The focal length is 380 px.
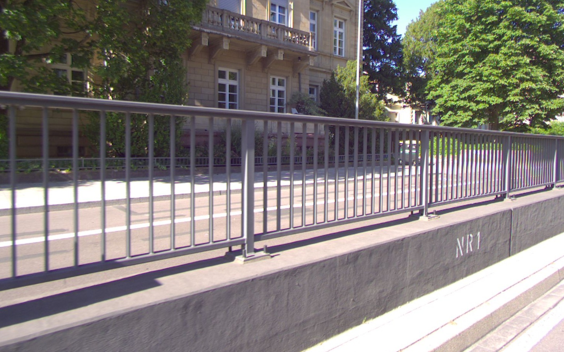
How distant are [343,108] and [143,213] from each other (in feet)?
47.2

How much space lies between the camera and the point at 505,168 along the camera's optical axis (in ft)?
18.6

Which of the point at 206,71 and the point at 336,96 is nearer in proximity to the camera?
the point at 206,71

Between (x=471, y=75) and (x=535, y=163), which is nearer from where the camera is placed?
(x=535, y=163)

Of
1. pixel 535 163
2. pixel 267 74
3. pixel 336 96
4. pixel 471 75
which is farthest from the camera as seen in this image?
pixel 471 75

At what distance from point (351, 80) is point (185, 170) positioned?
11649 mm

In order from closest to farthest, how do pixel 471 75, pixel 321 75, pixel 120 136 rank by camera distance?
pixel 120 136 < pixel 321 75 < pixel 471 75

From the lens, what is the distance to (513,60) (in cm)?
2152

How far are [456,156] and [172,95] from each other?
30.9ft

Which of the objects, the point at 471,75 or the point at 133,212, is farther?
the point at 471,75

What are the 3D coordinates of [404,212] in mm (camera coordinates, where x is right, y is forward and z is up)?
(2399, 7485, -682)

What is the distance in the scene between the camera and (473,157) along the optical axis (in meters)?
4.97

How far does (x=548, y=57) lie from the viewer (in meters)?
25.5

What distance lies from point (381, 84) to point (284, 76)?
1226cm

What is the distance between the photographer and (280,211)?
745 centimetres

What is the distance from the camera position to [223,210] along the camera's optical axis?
7453mm

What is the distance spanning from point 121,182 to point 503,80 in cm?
2145

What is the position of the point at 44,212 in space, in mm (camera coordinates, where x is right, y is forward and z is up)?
(-4305, 7004, -634)

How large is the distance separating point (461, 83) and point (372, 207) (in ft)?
69.1

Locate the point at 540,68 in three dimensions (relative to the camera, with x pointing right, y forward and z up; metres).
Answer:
(15.98, 23.13, 6.38)

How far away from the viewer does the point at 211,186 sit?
32.2ft

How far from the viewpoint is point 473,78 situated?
2477 centimetres

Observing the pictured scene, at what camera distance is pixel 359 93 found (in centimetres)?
1986
